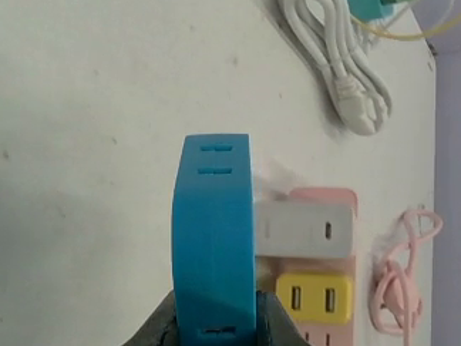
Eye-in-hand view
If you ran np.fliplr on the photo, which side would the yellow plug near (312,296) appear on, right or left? Left
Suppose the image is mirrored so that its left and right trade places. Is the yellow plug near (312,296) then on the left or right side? Left
